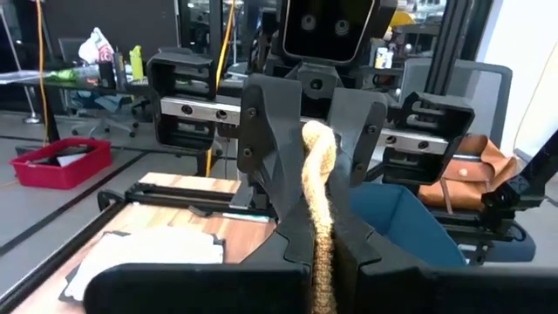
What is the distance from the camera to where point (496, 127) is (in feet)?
3.82

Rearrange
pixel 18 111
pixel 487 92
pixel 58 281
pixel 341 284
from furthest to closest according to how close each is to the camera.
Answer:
pixel 18 111 > pixel 487 92 > pixel 58 281 > pixel 341 284

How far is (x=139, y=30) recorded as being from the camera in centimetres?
260.8

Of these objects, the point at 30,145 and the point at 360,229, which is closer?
the point at 360,229

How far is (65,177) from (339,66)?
8.748 ft

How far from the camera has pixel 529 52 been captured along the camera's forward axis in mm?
2305

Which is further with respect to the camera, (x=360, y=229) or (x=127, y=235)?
(x=127, y=235)

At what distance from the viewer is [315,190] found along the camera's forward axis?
99 millimetres

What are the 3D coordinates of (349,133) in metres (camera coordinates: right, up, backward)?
(0.037, 0.015, -0.156)

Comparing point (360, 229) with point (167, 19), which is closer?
point (360, 229)

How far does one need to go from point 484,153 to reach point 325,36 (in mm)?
1294

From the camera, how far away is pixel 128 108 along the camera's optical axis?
348.4 centimetres

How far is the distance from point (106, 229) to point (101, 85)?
1974 millimetres

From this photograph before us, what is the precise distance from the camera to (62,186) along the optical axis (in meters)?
2.21

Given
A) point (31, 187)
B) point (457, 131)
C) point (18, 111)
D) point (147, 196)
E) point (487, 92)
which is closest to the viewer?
point (457, 131)

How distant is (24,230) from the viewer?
1.74 m

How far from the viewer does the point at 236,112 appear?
6.70 inches

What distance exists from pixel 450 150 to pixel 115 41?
3171 millimetres

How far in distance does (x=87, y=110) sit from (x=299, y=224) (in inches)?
157.63

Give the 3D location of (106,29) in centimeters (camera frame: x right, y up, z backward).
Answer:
(-163.0, 121.8, -260.3)

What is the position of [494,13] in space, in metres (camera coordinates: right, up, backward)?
(1.865, 1.280, -2.441)

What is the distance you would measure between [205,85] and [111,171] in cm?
280.4

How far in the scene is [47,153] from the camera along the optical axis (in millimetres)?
2362
